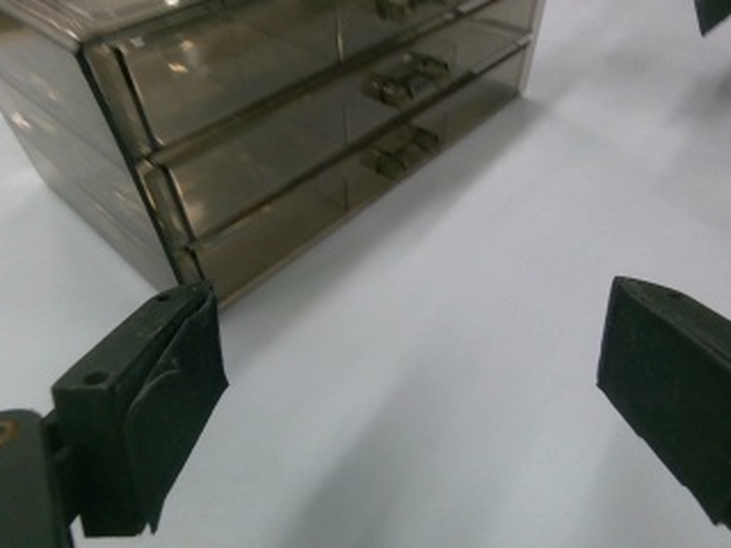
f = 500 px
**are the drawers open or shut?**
The drawers look shut.

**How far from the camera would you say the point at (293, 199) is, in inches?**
about 7.5 inches

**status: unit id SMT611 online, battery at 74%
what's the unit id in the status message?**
The unit id is SMT611.

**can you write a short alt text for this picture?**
A gripper's two dark fingers reach over a white surface near a see-through brownish drawer unit.

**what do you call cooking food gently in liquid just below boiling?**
simmering

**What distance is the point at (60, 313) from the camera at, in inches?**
about 7.6 inches

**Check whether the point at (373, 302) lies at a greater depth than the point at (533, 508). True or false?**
true

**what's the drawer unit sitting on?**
It's sitting on a white tabletop.

